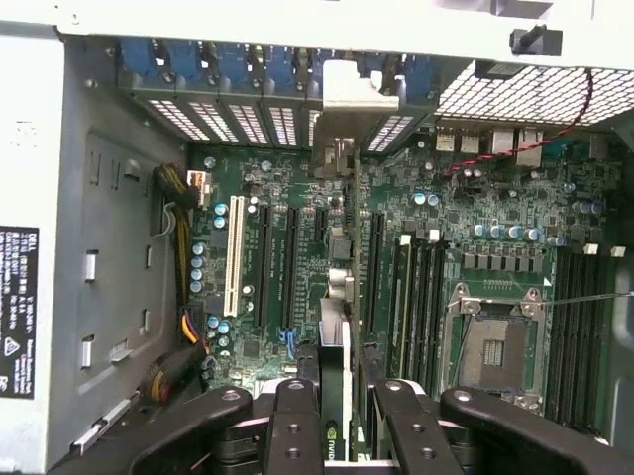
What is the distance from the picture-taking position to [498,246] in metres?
0.290

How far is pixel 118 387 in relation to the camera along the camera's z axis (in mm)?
200

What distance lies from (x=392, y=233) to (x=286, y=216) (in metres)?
0.079

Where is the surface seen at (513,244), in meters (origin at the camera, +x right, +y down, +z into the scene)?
(0.148, 0.002, 0.291)

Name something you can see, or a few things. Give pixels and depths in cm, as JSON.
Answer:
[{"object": "gpu", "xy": [337, 332], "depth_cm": 14.1}, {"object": "motherboard", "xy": [475, 228], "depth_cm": 28.3}]

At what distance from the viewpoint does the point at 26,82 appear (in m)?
0.141

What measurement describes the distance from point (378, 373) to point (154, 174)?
0.549 feet

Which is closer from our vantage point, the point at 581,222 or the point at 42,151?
the point at 42,151

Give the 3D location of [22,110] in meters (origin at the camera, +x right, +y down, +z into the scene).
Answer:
(-0.108, -0.049, 0.141)

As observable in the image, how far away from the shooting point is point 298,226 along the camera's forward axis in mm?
281

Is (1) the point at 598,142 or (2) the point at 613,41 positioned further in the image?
(1) the point at 598,142

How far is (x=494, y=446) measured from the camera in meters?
0.093

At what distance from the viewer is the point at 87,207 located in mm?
164

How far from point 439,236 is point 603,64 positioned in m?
0.147

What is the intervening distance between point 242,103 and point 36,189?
0.313 feet

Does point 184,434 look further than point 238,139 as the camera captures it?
No

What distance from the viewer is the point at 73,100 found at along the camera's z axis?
5.85 inches

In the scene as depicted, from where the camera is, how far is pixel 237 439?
0.095 m
